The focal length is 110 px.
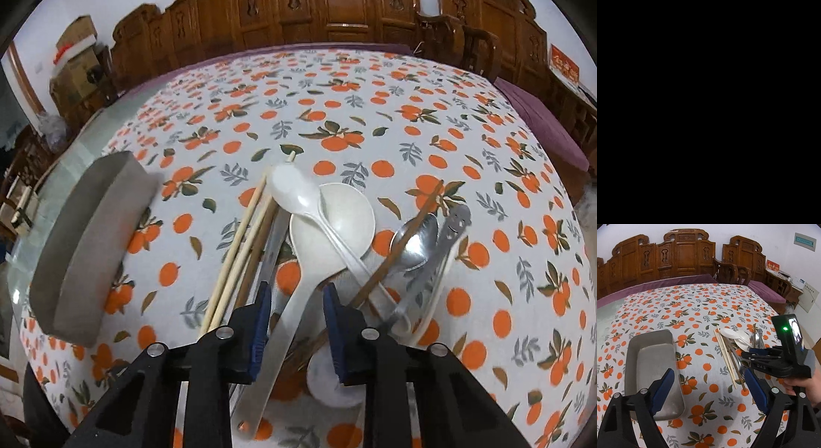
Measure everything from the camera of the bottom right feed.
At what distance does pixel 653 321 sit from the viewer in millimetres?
353

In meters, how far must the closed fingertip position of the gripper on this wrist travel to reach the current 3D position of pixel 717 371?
0.132

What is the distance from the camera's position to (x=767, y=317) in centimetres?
45.1

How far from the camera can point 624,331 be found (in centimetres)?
30.6

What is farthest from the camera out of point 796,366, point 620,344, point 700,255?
point 700,255

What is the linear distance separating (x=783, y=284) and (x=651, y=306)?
1451mm

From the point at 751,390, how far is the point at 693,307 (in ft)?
1.297

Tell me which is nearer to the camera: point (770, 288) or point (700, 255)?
point (700, 255)

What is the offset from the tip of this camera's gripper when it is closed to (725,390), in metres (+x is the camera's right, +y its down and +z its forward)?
(0.038, 0.085, 0.090)

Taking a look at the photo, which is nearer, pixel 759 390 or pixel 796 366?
pixel 759 390

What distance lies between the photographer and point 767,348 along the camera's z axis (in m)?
0.239

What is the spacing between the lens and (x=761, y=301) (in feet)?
1.854

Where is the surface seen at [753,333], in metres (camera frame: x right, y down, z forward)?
(0.157, -0.010, 0.348)

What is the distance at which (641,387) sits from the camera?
0.637 ft

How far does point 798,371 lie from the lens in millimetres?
117

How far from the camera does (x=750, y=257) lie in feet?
3.634

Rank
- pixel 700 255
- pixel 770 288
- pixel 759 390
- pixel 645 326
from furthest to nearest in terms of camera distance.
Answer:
pixel 770 288
pixel 700 255
pixel 645 326
pixel 759 390

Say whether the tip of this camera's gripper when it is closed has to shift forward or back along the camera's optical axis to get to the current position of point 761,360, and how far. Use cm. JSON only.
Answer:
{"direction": "forward", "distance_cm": 4.8}

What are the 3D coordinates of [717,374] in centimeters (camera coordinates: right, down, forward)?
(2.1, 9.4, 24.6)

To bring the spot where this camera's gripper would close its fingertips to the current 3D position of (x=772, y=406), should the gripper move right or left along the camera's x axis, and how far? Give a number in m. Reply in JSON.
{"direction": "right", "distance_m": 0.045}

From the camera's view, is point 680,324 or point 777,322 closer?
point 777,322

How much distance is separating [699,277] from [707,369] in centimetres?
110.3

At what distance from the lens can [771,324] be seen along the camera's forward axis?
1.367ft

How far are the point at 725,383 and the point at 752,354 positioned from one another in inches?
3.65

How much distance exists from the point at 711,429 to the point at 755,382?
0.167 m

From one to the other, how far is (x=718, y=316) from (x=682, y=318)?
5.30 inches

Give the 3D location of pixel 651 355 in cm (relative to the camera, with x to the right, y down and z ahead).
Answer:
(-15.6, 5.2, 25.7)
